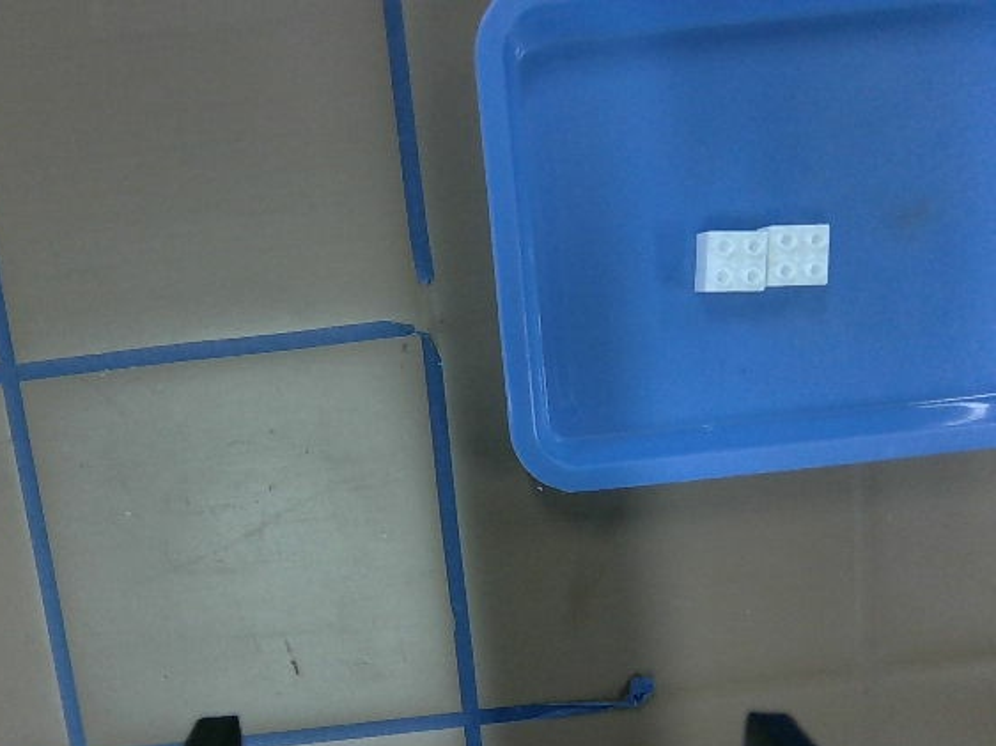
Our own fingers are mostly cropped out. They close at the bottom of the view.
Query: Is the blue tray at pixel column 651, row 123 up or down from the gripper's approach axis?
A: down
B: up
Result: B
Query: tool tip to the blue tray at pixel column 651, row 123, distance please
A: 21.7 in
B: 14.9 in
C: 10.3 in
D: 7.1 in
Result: B
